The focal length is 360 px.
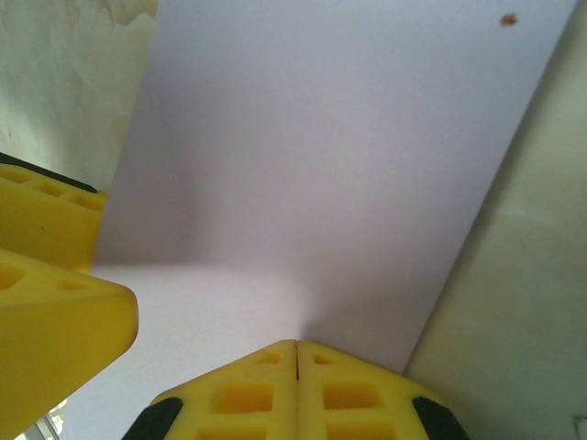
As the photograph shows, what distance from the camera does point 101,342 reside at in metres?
0.079

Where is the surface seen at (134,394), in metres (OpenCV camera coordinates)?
(-0.061, 0.065, 0.137)

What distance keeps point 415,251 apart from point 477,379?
1.04 inches

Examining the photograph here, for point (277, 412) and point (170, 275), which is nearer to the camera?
point (277, 412)

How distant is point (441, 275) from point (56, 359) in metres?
0.078

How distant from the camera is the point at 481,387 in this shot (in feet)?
0.221

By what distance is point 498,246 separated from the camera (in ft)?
0.202

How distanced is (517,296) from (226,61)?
84mm

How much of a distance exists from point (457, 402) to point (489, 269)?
0.094 ft

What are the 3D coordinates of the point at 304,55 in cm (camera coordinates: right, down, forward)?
(0.2, -3.7, 7.8)

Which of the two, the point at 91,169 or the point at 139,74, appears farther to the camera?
the point at 91,169

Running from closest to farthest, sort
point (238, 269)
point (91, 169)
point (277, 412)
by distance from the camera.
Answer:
point (277, 412), point (238, 269), point (91, 169)

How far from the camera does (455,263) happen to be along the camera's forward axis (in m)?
0.067

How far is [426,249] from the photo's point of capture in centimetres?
6.9

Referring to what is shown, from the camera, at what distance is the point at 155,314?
126mm

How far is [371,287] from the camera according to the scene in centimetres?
7.8

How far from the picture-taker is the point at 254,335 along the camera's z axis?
0.335 feet

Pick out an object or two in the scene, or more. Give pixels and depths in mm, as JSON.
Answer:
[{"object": "paper", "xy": [321, 156], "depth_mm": 80}]
